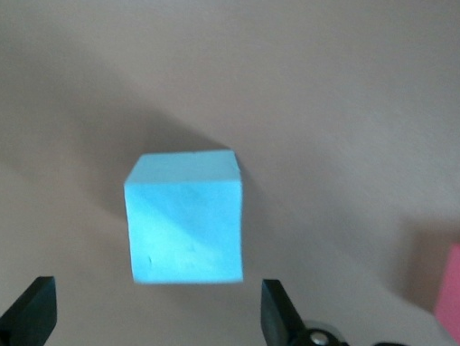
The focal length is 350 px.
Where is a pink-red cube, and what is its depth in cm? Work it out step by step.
Position in the image: (455, 305)
Edge pixels: (452, 247), (452, 337)
Size in pixels = 337 - 247 = 90 px
True size ≈ 6.0 cm
Distance = focal length * true size / size in pixels = 350 * 6.0 / 90 = 23.3 cm
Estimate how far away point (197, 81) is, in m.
0.219
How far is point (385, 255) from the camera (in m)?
0.243
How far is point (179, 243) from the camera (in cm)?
18.8
